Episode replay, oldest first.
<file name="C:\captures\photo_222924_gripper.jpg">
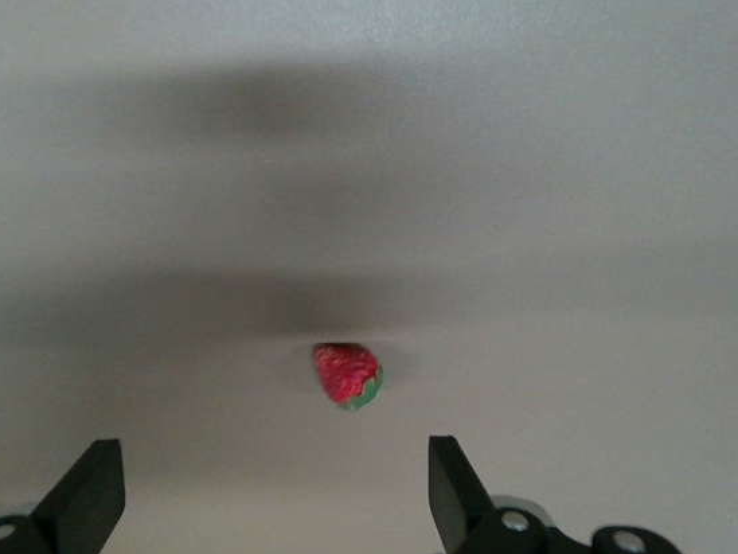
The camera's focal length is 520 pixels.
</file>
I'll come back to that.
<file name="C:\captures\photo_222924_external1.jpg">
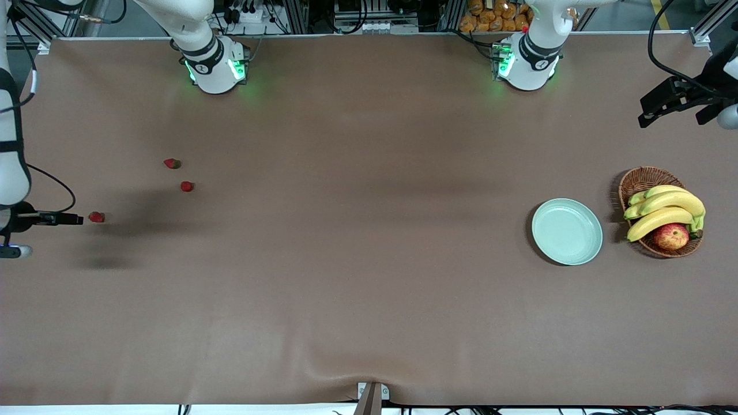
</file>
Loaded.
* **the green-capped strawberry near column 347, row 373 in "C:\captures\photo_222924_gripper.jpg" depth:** 27.5 cm
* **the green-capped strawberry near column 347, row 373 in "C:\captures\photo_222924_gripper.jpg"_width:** 3.6 cm
